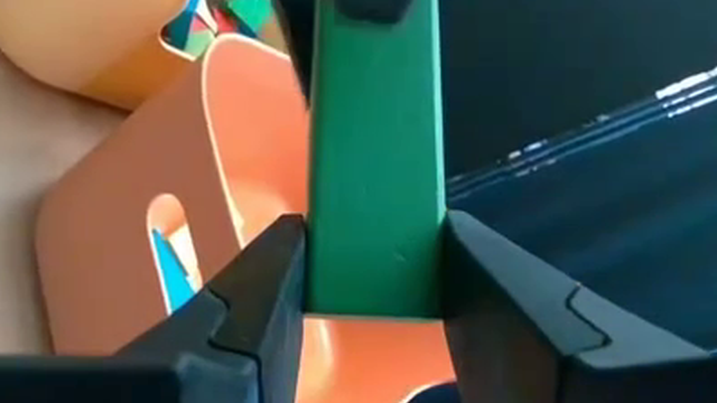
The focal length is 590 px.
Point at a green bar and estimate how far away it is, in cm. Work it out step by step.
Location: (374, 138)
Opposite edges: (311, 133), (441, 137)
Apparent span = sqrt((441 - 311)^2 + (137 - 133)^2) = 130 px
True span: about 2.4 cm
Distance from the camera = focal length * true span / apparent span = 590 * 2.4 / 130 = 10.9 cm
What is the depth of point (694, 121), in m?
1.105
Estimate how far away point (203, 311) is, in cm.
6.8
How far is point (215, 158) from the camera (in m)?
0.195
